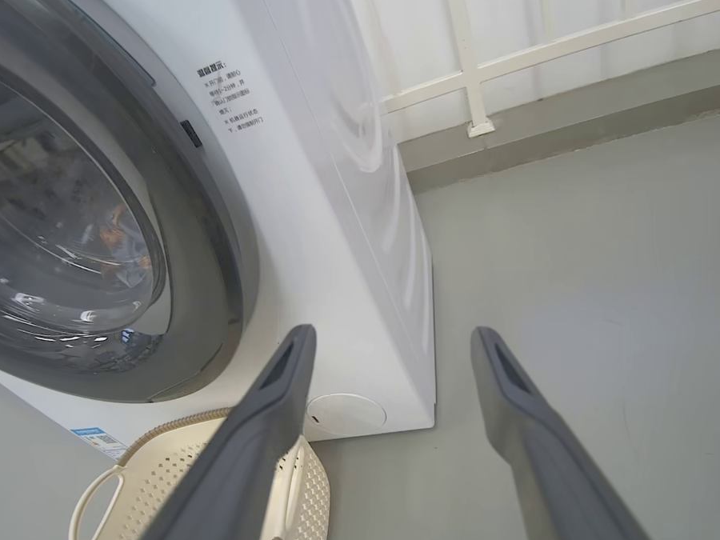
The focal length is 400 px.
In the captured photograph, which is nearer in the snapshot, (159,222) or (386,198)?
(159,222)

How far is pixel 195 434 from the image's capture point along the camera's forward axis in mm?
531

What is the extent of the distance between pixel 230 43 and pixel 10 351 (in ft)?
1.438

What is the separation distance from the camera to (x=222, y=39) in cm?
24.9

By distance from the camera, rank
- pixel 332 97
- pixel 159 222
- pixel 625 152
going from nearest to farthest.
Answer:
pixel 159 222
pixel 332 97
pixel 625 152

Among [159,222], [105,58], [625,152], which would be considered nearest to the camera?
[105,58]

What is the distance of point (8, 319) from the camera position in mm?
440

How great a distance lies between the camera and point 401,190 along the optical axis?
0.576 metres

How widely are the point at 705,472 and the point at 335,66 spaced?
0.547 metres

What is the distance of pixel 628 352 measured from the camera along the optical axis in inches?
18.84

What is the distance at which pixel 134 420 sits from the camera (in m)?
0.571

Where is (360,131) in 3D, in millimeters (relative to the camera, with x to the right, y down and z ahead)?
(1, -155, 434)

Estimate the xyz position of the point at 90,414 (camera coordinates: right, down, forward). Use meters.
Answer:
(-0.392, 0.210, 0.575)

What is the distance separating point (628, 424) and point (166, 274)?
0.500 m

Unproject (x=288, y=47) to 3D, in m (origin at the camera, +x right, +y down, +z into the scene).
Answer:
(-0.054, -0.168, 0.294)

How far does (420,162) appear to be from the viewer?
3.217 feet

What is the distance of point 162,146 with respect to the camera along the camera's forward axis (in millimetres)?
258

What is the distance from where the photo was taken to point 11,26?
0.227 meters

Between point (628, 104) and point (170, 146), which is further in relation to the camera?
point (628, 104)

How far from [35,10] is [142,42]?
57 mm

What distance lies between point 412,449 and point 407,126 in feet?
2.760

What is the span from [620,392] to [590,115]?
69.7cm

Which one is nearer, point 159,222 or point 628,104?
point 159,222
